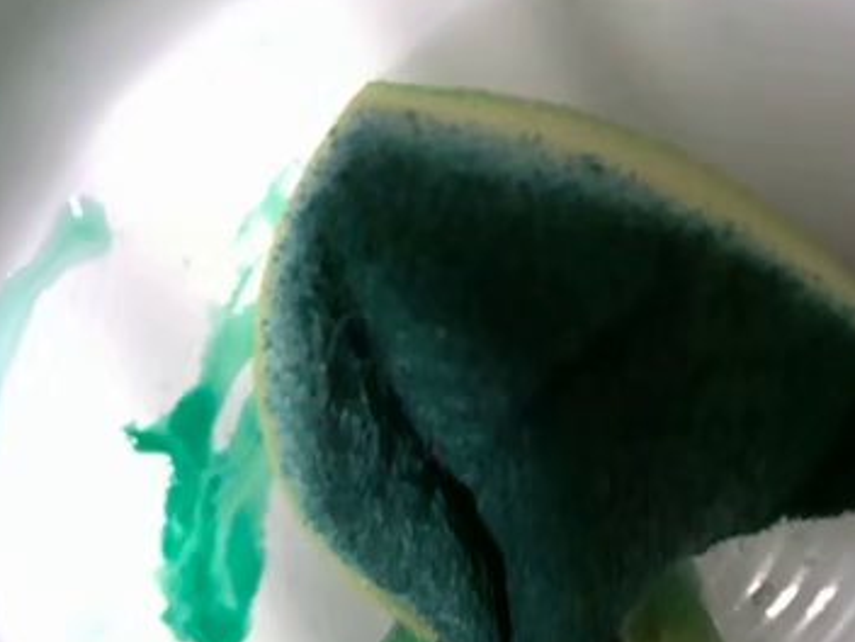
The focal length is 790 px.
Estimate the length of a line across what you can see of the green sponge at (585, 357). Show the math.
True span ≈ 6.3 cm
Endpoints: (362, 575), (750, 197)
Apparent span = √((750 − 362)² + (575 − 197)²) = 542 px
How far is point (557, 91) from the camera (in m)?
0.087
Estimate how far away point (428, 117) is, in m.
0.080
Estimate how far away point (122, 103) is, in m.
0.080
